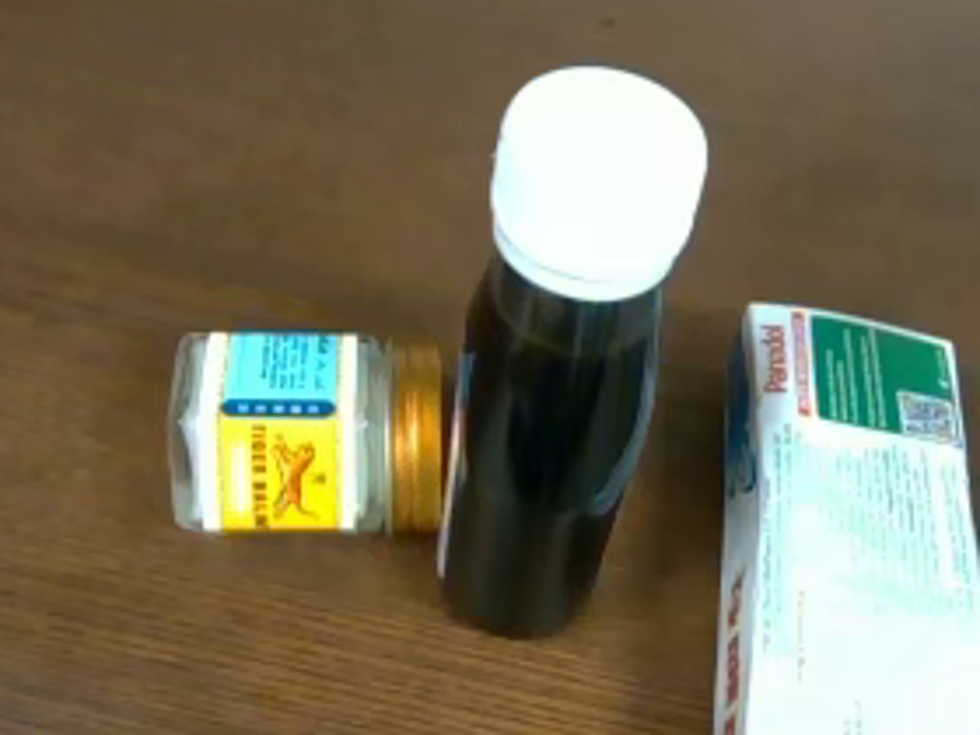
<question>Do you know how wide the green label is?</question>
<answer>Roughly 3.4 cm</answer>
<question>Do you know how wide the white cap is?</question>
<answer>Roughly 3.0 cm</answer>
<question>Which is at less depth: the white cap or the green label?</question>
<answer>The white cap</answer>
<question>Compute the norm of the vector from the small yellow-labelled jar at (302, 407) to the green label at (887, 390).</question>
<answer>Roughly 12.8 cm</answer>
